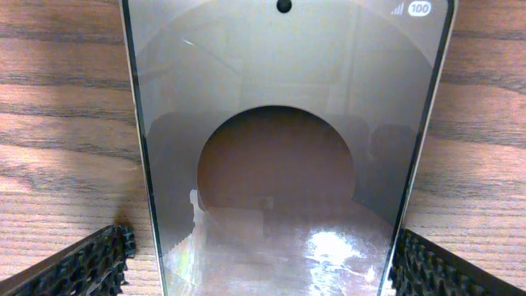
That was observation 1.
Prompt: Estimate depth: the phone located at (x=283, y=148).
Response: 7.9 cm

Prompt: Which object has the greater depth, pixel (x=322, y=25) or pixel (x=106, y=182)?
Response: pixel (x=106, y=182)

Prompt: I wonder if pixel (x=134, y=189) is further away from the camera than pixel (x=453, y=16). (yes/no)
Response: yes

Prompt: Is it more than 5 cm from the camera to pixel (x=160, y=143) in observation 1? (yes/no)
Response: yes

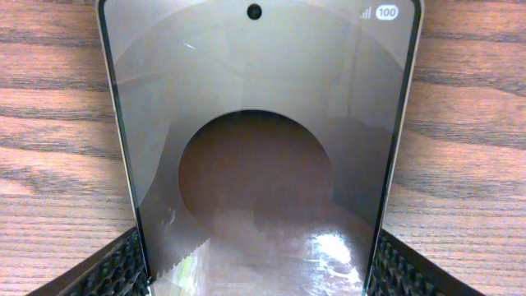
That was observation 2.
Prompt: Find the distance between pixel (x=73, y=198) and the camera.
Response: 9.2 cm

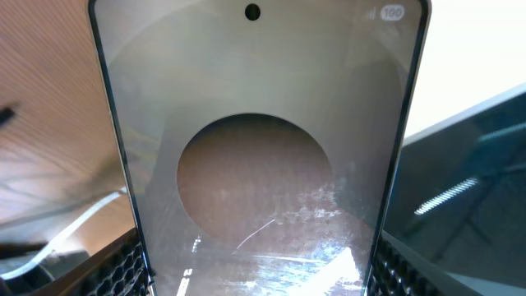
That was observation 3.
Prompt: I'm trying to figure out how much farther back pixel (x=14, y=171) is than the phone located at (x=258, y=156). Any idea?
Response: 29.5 cm

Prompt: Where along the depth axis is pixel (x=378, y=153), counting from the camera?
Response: 7.5 cm

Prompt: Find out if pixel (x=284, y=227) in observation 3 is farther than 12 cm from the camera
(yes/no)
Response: no

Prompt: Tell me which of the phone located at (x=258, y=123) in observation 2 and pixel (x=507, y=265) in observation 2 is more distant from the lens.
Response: pixel (x=507, y=265) in observation 2

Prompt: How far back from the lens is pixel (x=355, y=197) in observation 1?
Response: 8.3 cm

